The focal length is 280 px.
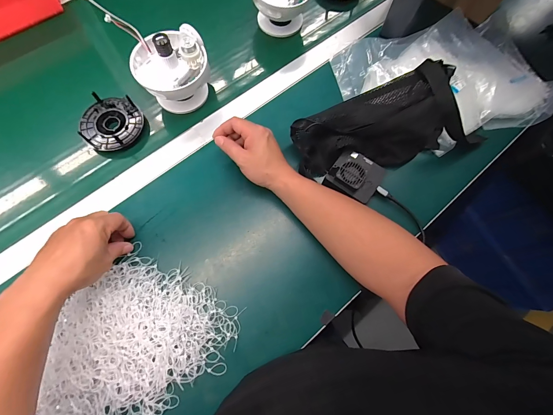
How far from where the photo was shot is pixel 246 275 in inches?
16.61

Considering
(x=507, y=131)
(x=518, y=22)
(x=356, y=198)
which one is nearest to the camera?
(x=356, y=198)

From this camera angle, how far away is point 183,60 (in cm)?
44.2

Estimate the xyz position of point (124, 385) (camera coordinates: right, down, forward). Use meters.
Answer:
(-0.193, 0.225, 0.352)

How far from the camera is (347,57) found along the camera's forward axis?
51.6cm

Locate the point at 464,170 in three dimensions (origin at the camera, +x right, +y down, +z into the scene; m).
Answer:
(0.310, -0.061, 0.459)

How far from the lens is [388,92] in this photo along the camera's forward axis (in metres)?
0.44

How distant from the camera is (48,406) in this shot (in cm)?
34.4

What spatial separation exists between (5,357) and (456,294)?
446 millimetres

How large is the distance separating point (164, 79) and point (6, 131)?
51.4 cm

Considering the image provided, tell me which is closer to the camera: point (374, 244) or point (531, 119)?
point (374, 244)

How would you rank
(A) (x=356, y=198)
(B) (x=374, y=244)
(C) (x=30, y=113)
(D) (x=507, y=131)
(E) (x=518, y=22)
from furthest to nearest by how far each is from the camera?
(C) (x=30, y=113) → (E) (x=518, y=22) → (D) (x=507, y=131) → (A) (x=356, y=198) → (B) (x=374, y=244)

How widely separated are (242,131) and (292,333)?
0.985 ft

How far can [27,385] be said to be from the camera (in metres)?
0.28

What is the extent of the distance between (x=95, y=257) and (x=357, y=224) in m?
0.33

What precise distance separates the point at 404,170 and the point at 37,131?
0.86 m

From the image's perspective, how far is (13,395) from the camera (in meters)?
0.26

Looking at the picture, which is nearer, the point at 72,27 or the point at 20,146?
the point at 72,27

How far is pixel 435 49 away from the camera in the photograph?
1.700ft

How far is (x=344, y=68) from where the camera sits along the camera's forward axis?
0.52 metres

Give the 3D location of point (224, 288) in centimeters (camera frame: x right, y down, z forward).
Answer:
(-7.7, 12.0, 41.1)

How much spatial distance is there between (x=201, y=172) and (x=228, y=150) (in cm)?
7.1
